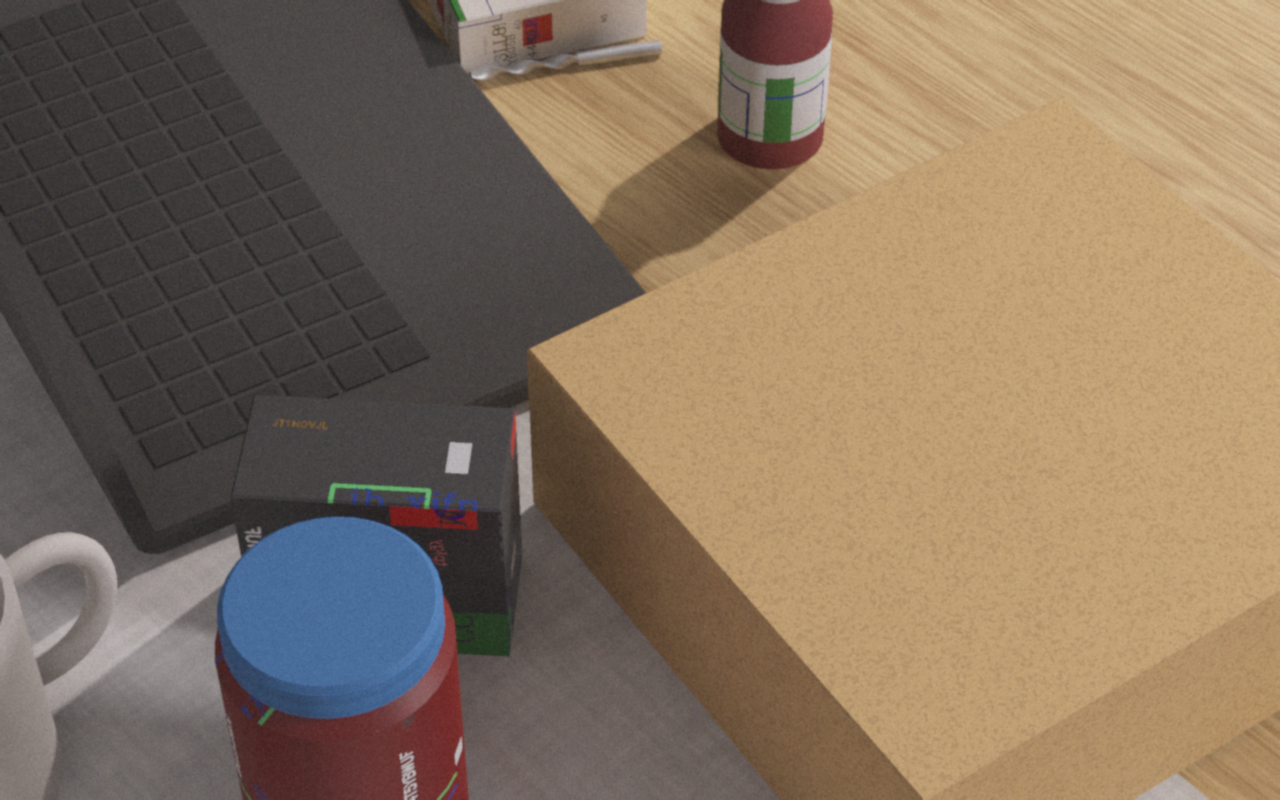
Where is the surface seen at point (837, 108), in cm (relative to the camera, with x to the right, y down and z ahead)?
(8.4, -12.3, 107.4)

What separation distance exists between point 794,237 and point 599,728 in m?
0.187

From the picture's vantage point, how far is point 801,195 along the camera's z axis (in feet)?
3.403

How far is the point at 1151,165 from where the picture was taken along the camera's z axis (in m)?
1.050

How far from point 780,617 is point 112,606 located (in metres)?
0.227

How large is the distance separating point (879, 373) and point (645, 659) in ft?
0.421

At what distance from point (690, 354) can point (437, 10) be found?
0.306 m

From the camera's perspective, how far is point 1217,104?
3.531 ft

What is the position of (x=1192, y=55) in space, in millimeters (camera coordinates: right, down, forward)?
(239, -149, 1098)

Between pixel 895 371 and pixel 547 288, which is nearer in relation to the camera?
pixel 895 371

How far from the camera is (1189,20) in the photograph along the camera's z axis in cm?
111.4

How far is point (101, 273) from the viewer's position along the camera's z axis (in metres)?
0.984

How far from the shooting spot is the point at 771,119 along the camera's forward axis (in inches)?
40.44

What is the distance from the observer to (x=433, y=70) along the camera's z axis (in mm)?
1067

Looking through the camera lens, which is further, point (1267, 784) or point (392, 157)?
point (392, 157)

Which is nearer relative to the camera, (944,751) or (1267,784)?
(944,751)

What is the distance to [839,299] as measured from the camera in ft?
2.885
